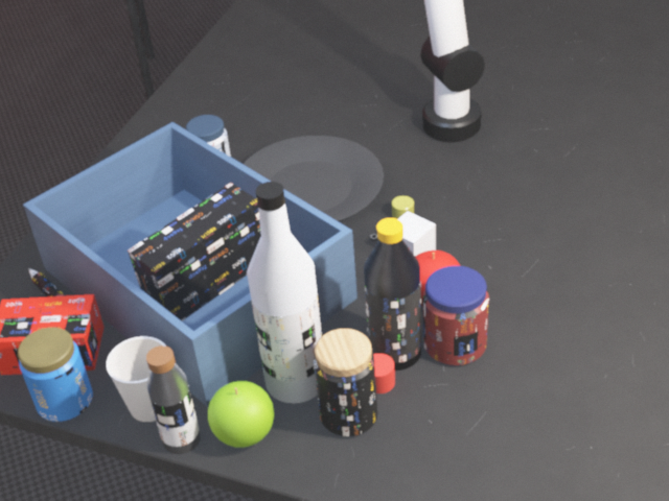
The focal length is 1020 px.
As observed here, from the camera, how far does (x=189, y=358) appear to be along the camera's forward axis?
1206mm

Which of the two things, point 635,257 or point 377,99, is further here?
point 377,99

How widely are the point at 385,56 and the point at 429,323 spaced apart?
2.431 feet

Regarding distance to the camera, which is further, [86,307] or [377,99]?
[377,99]

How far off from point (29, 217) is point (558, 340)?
0.727 m

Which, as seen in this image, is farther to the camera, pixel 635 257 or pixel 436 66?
pixel 436 66

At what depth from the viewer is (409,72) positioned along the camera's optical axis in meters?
1.795

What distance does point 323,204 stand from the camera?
1526 millimetres

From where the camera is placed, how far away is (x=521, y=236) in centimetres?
144.7

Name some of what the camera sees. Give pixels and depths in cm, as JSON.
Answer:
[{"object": "jar", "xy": [346, 382], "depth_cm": 113.0}, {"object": "box", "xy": [199, 252], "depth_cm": 124.7}, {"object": "plate", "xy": [322, 172], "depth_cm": 158.5}]

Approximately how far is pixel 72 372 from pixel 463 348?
472 millimetres

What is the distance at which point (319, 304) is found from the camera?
1318mm

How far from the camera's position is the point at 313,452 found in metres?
1.185

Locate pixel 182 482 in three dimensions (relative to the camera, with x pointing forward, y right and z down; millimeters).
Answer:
(2136, -320, 490)

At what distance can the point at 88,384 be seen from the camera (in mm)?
1249

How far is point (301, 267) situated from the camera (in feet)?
3.689

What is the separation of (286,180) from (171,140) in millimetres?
189

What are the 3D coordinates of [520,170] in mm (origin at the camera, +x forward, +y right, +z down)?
(1561, 282, -122)
